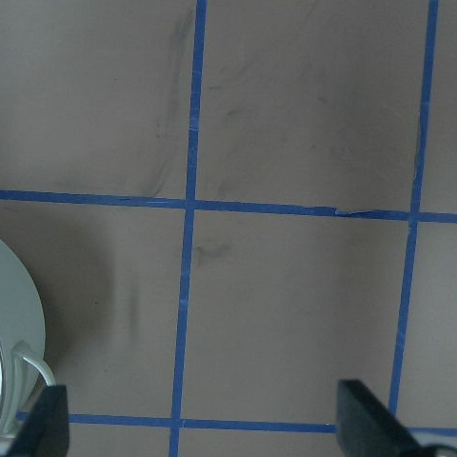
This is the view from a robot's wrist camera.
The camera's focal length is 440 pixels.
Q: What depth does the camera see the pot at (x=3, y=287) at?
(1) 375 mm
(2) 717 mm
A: (1) 375 mm
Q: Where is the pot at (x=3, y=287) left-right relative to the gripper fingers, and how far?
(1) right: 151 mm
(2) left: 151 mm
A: (2) left: 151 mm
